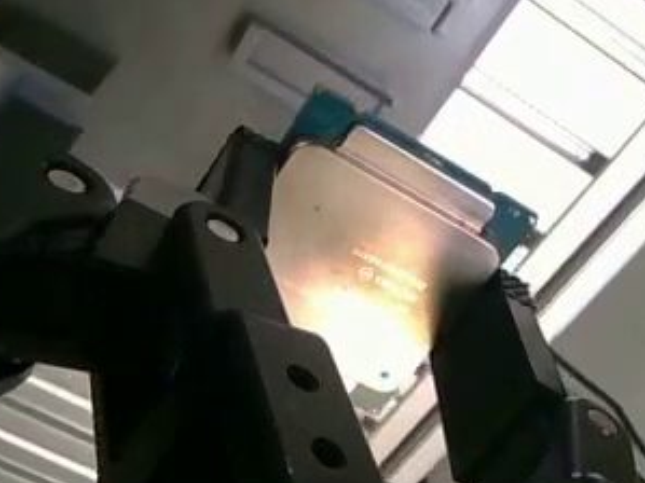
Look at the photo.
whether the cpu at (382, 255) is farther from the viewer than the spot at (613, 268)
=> No.
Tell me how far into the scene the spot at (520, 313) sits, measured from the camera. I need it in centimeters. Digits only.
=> 13.9
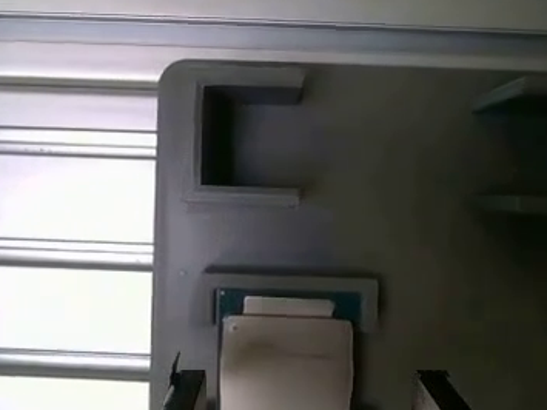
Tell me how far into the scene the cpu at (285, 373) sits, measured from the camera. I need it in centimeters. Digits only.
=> 19.4
